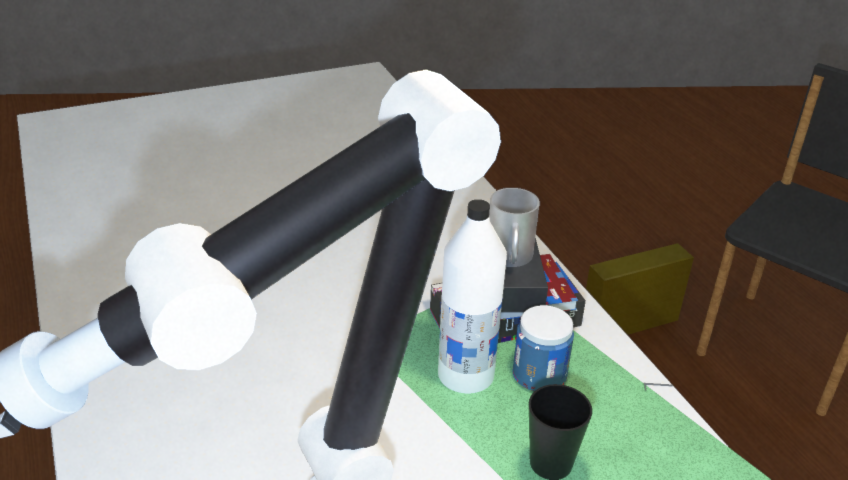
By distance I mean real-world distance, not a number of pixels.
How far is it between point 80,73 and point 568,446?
11.722 ft

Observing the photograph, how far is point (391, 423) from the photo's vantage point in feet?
4.19

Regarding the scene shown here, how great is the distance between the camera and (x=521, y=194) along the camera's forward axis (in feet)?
4.56

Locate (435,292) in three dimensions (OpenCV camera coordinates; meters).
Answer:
(0.019, 0.086, 1.440)

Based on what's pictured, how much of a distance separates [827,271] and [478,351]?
4.870 feet

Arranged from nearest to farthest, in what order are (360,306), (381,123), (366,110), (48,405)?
(48,405) → (381,123) → (360,306) → (366,110)

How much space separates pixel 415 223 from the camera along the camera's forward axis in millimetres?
895

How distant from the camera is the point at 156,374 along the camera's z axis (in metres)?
1.35

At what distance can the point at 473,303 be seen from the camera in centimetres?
123.0

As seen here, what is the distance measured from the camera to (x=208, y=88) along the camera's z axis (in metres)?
2.15

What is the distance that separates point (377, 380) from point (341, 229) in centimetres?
25.2

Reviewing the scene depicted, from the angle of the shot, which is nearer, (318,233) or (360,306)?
(318,233)

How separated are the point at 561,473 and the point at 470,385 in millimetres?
200

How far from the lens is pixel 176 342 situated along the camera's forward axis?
71.9cm

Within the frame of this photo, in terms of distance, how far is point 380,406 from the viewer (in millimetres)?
1016

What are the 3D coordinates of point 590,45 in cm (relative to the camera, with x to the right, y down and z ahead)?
(79.5, -92.9, 420.1)

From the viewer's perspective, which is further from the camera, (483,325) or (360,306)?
(483,325)
